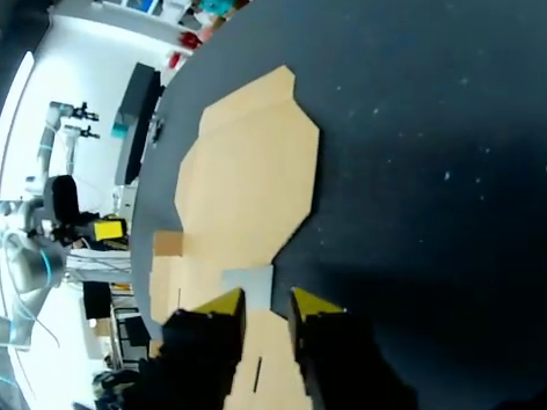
Depth check: which is nearer the camera, the spot at pixel (198,314) or the spot at pixel (107,361)?
Answer: spot at pixel (198,314)
Estimate the camera's range to the spot at pixel (196,42). Give it in millimeters. Digits only.
Answer: 2685
what is distance of the spot at pixel (431,127) to the camera
Give it in millimeters. Digits only.
Answer: 107
Estimate depth: the spot at pixel (347,141). Give it in millimeters. Digits only.
Answer: 150
Which has more distance from the camera: the spot at pixel (158,213) or the spot at pixel (327,64)?
Answer: spot at pixel (158,213)
Kindly provide the distance between the spot at pixel (347,141) and the spot at pixel (431,127). Give it in millimeters. Digits only.
Answer: 58
